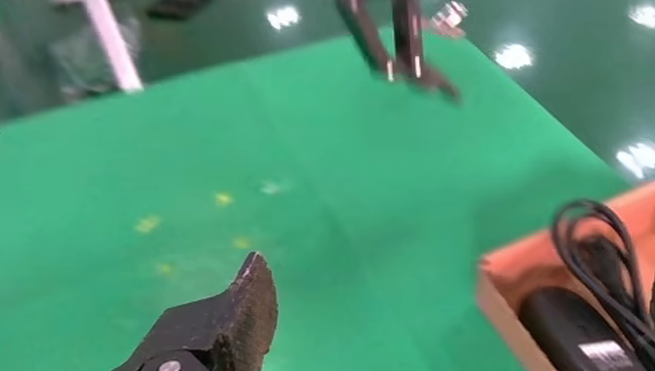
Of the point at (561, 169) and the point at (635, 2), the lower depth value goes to the point at (561, 169).
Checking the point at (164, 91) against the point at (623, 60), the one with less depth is the point at (164, 91).
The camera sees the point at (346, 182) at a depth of 55.3 centimeters.
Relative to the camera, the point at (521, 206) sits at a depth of 50.6 centimeters.
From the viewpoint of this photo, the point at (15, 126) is 66.8 centimeters away.
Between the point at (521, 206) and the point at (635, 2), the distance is 220.1 centimeters.
